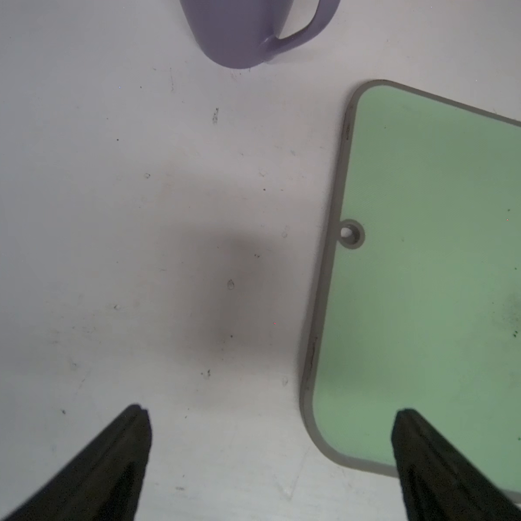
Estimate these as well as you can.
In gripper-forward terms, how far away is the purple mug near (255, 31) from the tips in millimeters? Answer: Approximately 158 millimeters.
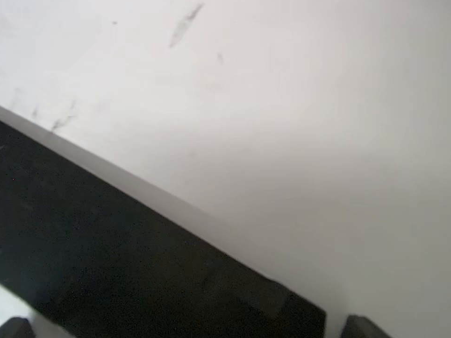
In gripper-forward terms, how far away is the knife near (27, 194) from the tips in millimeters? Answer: Approximately 19 millimeters.
